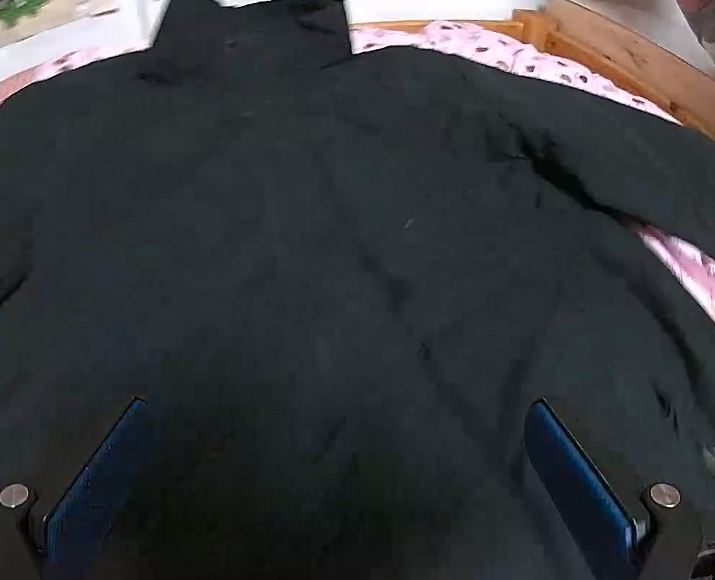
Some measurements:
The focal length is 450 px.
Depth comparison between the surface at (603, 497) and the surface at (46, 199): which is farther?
the surface at (46, 199)
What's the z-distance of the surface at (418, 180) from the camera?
approx. 32.7 centimetres
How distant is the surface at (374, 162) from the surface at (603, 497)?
approx. 30.0 centimetres
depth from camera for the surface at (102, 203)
approx. 27.3 centimetres
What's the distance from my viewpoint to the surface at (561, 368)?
approx. 23.0 centimetres
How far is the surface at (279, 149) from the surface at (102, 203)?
approx. 14.3 centimetres
